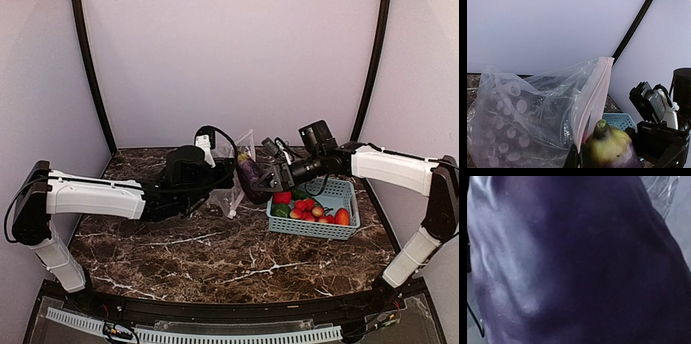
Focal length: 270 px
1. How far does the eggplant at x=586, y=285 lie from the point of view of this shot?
5.8 cm
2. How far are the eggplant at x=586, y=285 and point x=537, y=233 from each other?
1.5 cm
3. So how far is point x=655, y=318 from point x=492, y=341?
4.1 cm
